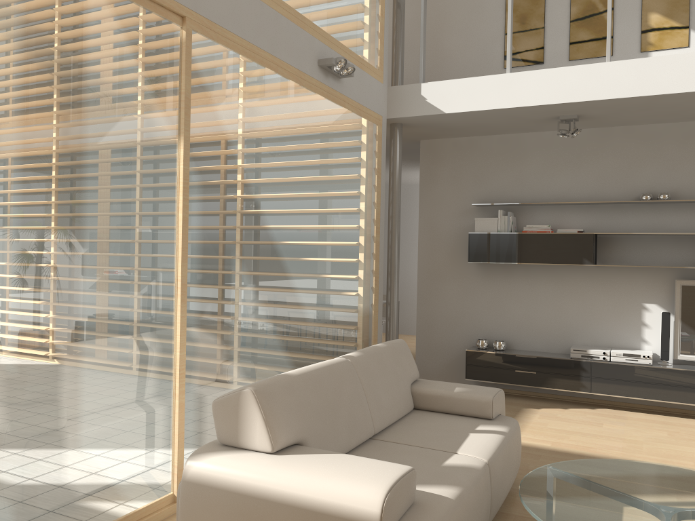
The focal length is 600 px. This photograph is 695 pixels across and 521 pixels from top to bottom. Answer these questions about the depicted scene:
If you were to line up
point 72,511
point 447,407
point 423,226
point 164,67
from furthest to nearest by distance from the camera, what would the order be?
point 423,226 > point 447,407 > point 164,67 > point 72,511

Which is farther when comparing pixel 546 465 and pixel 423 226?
pixel 423 226

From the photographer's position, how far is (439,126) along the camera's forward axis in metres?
5.98

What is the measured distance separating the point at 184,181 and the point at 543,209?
13.4 ft

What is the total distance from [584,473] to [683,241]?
3.53 metres

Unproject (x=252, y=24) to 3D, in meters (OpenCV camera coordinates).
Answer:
(-0.59, -1.47, 3.74)

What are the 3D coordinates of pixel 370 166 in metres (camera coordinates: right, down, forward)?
(0.20, -0.84, 5.38)

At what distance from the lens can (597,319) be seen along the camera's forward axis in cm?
589

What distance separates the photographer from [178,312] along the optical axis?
3.22m

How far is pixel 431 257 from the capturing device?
664 centimetres

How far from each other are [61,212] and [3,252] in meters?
0.31

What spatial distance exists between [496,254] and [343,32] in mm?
2612

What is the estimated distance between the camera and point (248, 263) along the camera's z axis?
148 inches

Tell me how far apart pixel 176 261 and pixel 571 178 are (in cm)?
428

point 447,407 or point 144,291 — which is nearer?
point 144,291

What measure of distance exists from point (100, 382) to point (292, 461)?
1032 millimetres

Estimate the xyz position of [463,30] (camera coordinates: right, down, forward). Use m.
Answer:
(1.25, -2.48, 6.48)

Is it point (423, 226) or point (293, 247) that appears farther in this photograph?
point (423, 226)

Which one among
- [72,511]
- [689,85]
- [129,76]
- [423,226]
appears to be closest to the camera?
[72,511]

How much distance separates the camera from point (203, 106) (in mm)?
3349

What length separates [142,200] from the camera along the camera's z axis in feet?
9.82

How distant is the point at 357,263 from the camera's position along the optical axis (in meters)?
5.19

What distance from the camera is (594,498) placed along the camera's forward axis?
2600 millimetres
